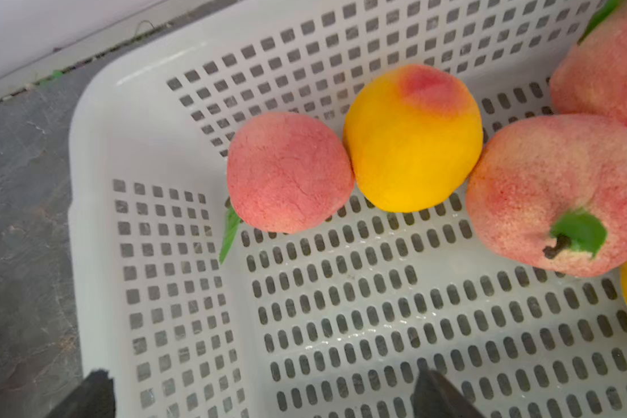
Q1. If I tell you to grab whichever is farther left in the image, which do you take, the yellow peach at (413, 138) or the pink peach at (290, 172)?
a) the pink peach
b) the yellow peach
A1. a

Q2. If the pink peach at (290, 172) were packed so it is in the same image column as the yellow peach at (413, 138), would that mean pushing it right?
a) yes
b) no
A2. a

